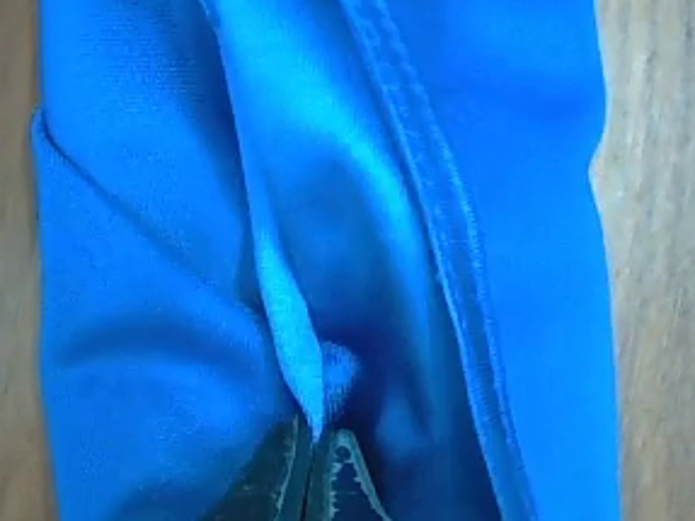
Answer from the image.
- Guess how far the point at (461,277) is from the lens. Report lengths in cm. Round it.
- 14 cm
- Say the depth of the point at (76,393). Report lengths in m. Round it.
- 0.14 m
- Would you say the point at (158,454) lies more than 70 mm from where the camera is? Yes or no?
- yes
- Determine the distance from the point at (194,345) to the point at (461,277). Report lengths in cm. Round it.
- 4 cm
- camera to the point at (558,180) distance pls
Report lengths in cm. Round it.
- 15 cm
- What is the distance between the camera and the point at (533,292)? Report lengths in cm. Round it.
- 15 cm
